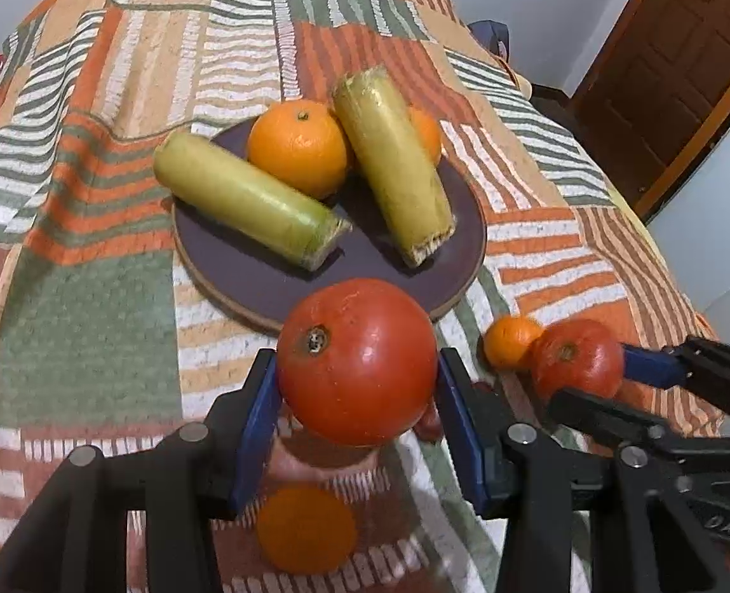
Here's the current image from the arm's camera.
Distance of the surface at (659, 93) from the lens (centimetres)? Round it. 131 cm
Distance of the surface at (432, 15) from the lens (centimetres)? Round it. 47 cm
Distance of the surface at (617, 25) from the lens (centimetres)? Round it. 136 cm
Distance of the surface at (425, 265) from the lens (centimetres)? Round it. 23 cm
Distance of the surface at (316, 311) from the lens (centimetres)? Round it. 11 cm
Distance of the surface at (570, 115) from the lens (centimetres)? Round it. 187 cm
